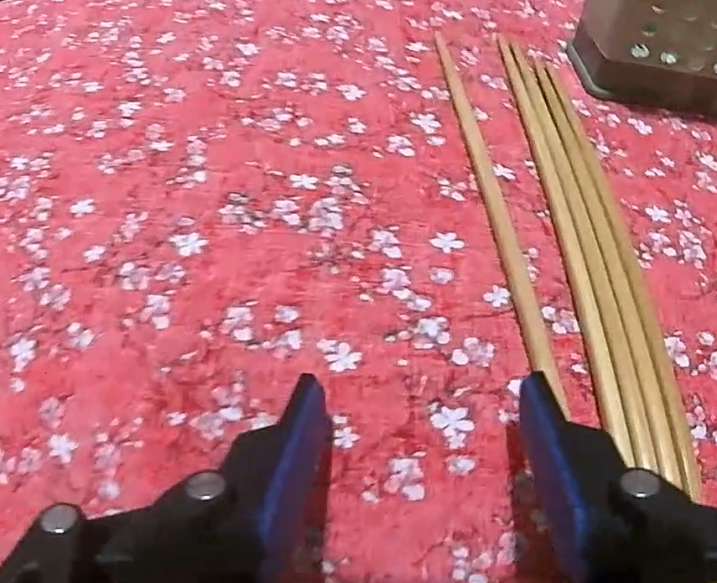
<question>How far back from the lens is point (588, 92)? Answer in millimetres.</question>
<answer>About 233 mm from the camera.</answer>
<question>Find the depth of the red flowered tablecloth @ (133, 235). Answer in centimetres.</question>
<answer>Maybe 17.9 cm.</answer>
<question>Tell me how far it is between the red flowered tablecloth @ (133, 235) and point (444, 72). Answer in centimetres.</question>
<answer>Around 16.3 cm.</answer>
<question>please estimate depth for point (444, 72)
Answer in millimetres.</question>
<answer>Depth: 236 mm.</answer>
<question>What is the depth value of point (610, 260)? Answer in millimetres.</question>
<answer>The depth is 168 mm.</answer>
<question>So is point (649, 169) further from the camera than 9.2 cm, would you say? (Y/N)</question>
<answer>Y</answer>
